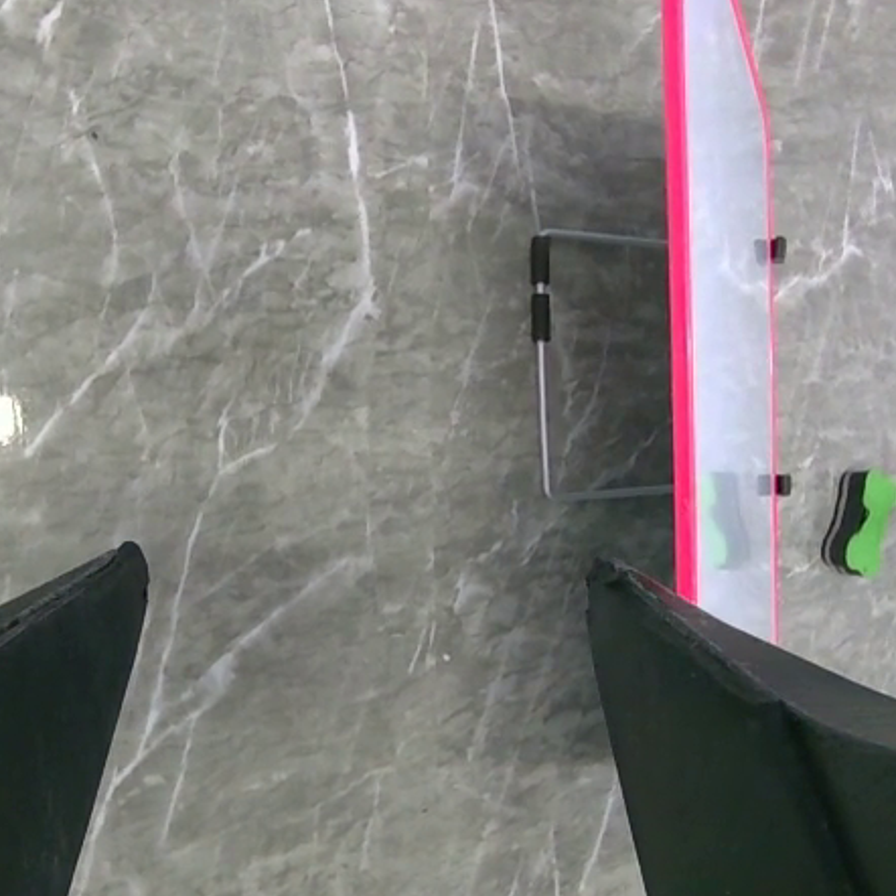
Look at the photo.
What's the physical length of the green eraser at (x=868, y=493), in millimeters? That's around 73mm.
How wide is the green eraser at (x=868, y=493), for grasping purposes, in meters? Looks like 0.036m.
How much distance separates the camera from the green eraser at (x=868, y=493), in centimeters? It's roughly 54.8cm from the lens.
